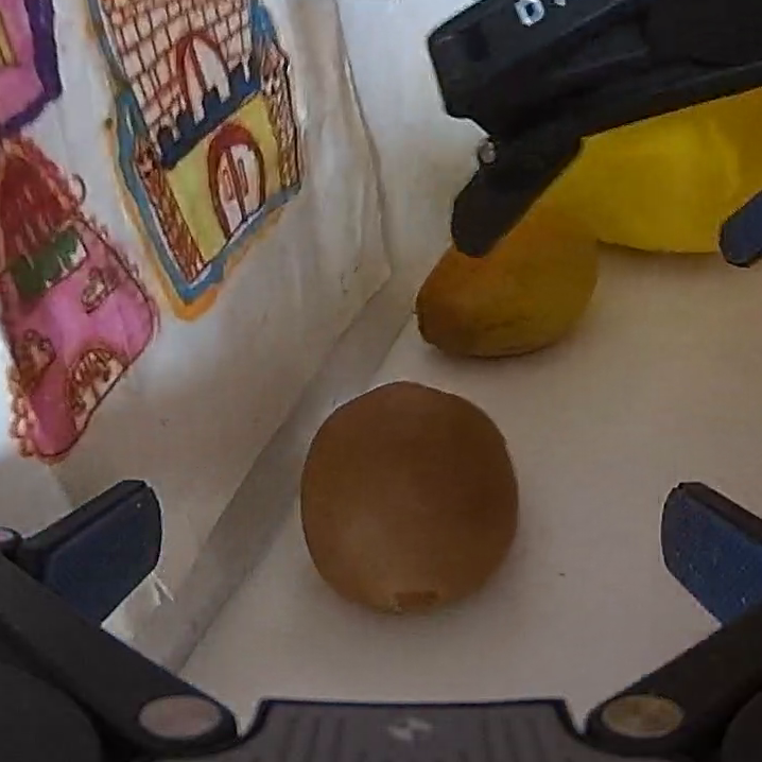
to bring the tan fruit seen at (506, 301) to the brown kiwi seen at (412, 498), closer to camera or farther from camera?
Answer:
closer
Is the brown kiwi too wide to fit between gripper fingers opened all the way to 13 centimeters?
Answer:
nope
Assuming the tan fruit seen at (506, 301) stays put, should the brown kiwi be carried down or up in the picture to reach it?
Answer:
up
